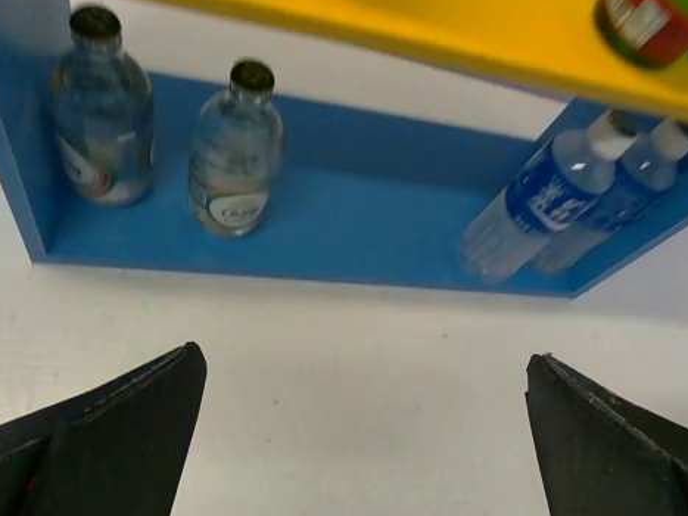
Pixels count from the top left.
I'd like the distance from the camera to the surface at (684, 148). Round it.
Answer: 42 centimetres
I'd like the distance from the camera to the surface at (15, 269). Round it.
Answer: 45 centimetres
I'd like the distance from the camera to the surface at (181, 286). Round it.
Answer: 48 centimetres
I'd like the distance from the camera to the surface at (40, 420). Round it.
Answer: 10 centimetres
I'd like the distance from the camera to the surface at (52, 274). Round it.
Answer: 46 centimetres
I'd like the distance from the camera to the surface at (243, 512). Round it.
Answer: 41 centimetres
